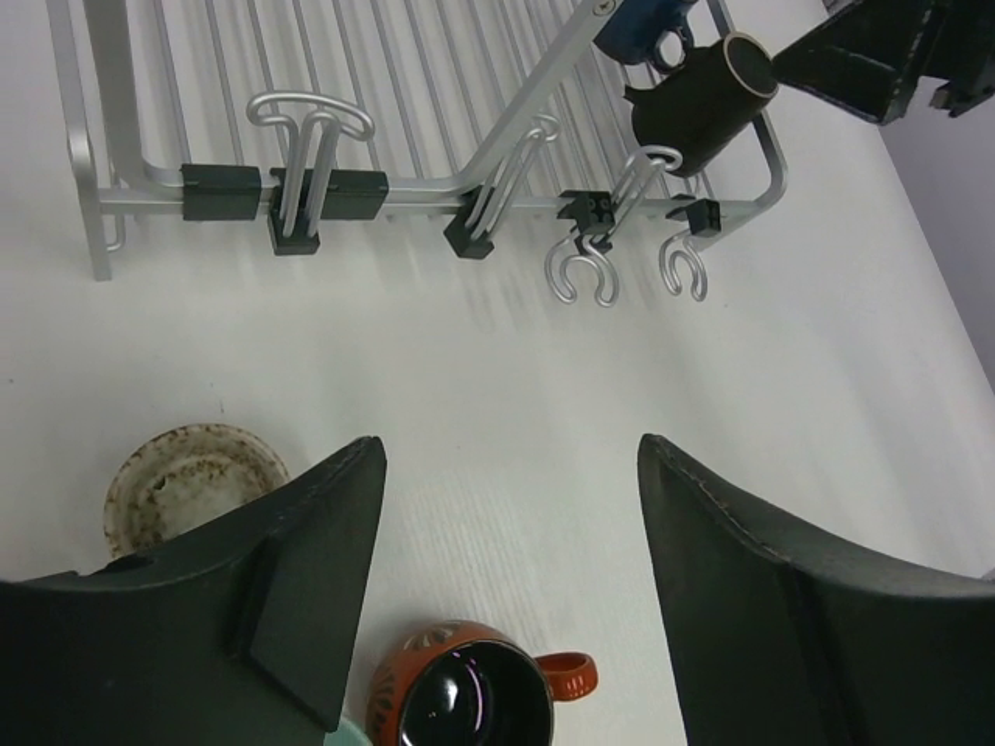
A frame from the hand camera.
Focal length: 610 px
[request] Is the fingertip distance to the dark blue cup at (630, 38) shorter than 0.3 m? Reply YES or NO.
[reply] NO.
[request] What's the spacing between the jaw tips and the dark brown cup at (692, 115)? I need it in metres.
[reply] 0.336 m.
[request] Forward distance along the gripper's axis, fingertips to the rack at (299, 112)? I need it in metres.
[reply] 0.139 m.
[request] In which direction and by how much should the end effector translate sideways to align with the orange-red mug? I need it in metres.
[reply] Left by 0.024 m.
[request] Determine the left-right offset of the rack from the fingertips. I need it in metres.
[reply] Left by 0.080 m.
